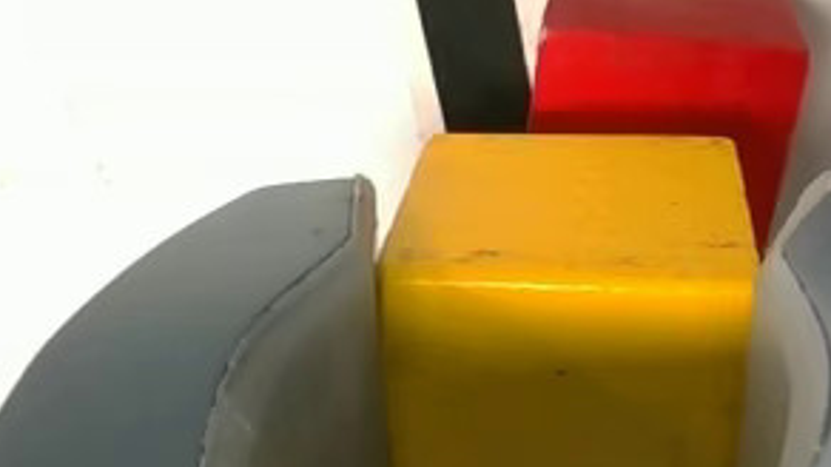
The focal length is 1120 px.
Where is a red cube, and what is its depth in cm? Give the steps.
Position in the image: (655, 52)
Endpoints: (540, 59), (795, 120)
Size in pixels = √((795 - 540)² + (120 - 59)²) = 262 px
Actual size ≈ 3.9 cm
Distance = focal length × actual size / size in pixels = 1120 × 3.9 / 262 = 16.7 cm
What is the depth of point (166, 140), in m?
0.233
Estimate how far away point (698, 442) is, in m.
0.115
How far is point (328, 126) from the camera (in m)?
0.224
